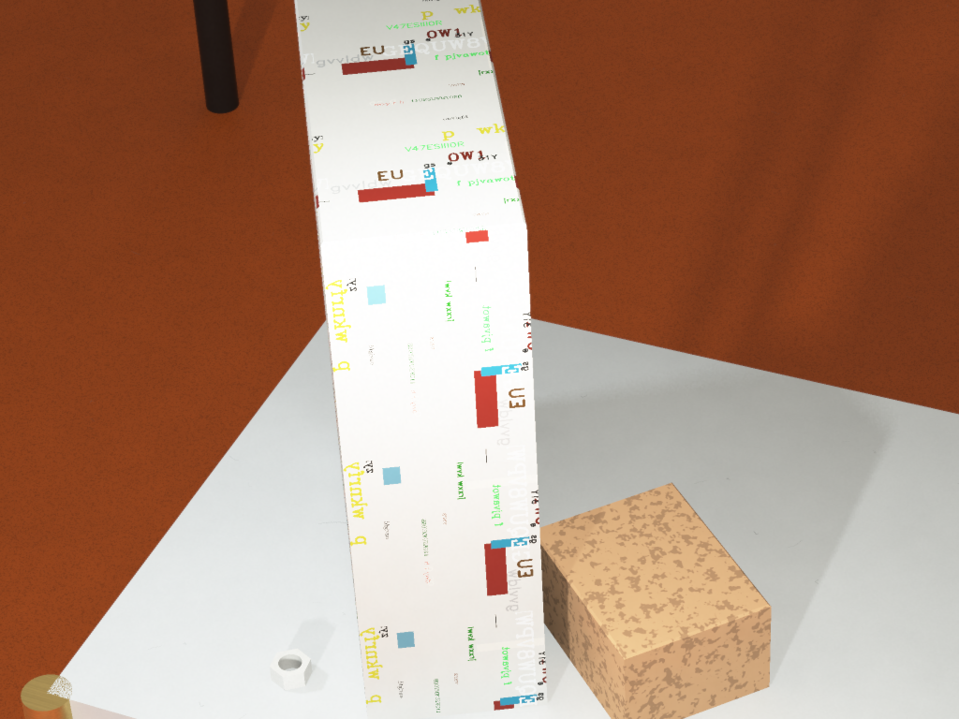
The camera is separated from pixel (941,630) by 102.7 cm.
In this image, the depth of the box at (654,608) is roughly 98.4 cm.
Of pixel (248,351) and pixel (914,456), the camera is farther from pixel (248,351).
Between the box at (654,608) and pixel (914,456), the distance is 16.5 cm.
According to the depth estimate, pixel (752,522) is 107.6 cm from the camera.
